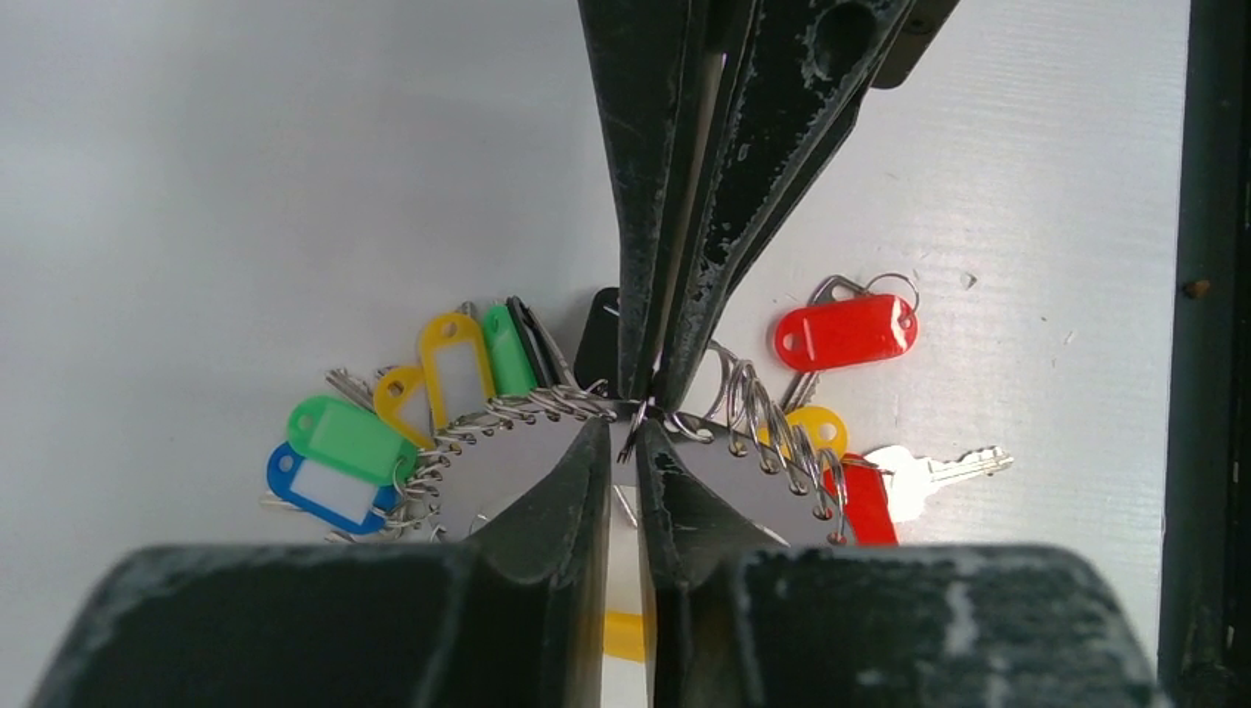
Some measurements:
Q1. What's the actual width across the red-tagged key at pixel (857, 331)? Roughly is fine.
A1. 2cm.

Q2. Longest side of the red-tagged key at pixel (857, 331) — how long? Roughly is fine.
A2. 5cm.

